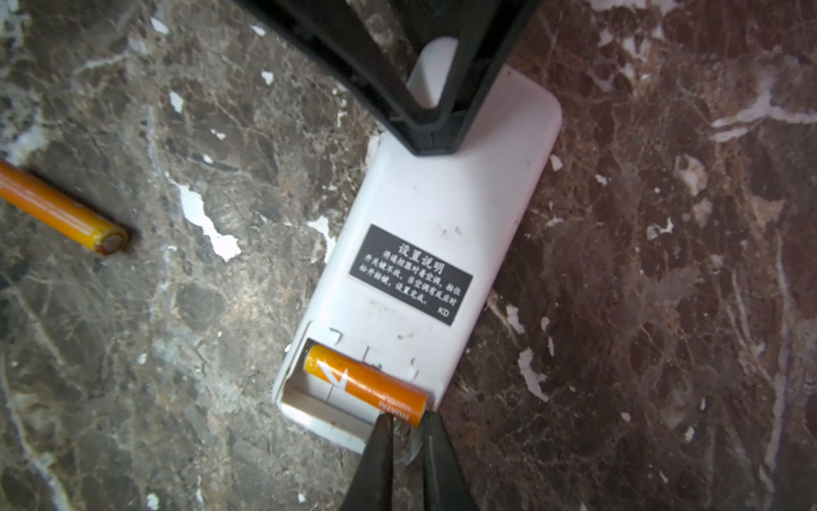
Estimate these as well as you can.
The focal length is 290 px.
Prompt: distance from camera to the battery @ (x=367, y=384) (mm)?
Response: 91 mm

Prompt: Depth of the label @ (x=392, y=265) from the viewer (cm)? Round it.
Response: 9 cm

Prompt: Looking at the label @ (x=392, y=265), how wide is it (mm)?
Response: 17 mm

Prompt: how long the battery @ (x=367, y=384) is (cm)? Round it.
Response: 4 cm

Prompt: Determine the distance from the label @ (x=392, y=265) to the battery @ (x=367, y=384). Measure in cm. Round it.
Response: 4 cm

